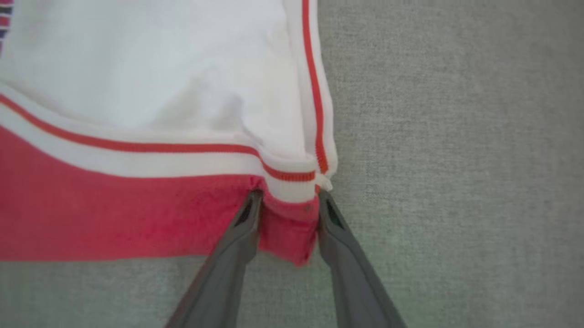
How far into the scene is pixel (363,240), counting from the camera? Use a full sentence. Measured from the camera, pixel (363,240) is 9.6 centimeters away.
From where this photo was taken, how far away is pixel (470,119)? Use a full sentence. From where the picture was taken, pixel (470,119) is about 10.7 centimeters away.
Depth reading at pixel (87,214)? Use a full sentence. Relative to the camera, pixel (87,214) sits at a depth of 9.7 centimeters.
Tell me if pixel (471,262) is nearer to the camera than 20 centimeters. Yes.
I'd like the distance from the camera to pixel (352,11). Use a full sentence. The distance from the camera to pixel (352,11) is 11.6 centimeters.
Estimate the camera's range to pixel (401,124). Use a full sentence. From the viewpoint of this photo, pixel (401,124) is 10.4 centimeters away.
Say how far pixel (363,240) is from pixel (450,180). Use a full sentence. The direct distance between pixel (363,240) and pixel (450,180) works out to 4.9 centimeters.
